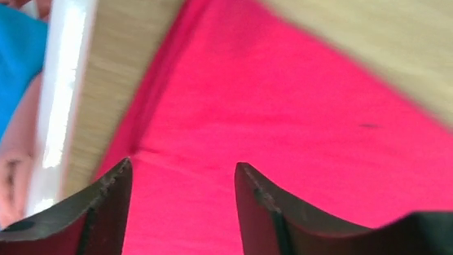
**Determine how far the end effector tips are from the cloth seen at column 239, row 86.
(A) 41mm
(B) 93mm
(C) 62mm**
(B)

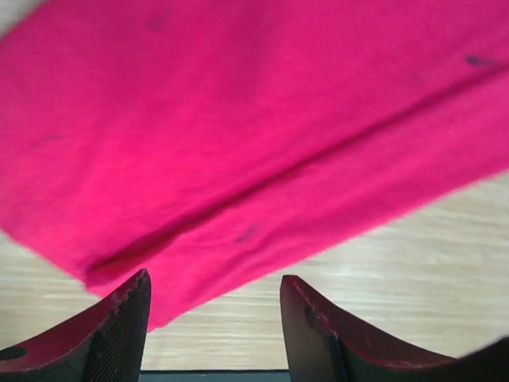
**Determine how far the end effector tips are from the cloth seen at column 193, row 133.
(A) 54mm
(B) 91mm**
(B)

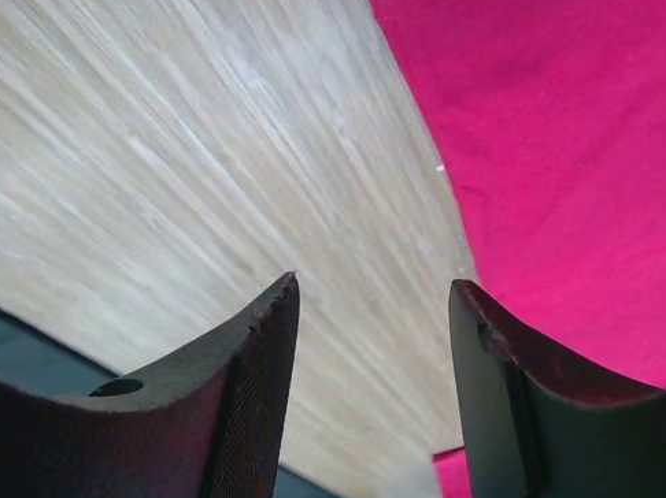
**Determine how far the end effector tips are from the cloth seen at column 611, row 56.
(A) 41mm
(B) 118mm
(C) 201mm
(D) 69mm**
(B)

